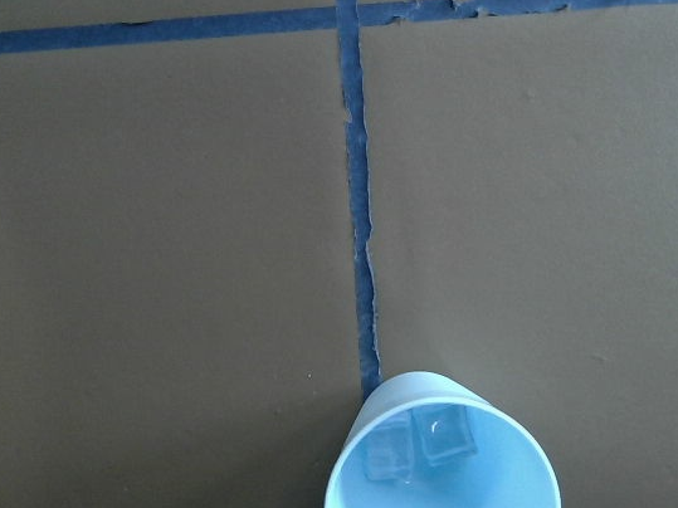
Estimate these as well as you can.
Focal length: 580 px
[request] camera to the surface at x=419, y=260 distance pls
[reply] 265 millimetres
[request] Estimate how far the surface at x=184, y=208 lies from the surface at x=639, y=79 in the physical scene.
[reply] 214 millimetres
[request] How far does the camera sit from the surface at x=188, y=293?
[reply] 270 millimetres
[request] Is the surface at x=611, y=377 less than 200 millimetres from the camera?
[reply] No
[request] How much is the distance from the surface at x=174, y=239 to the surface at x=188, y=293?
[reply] 26 millimetres
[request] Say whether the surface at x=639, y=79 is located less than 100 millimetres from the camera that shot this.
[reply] No
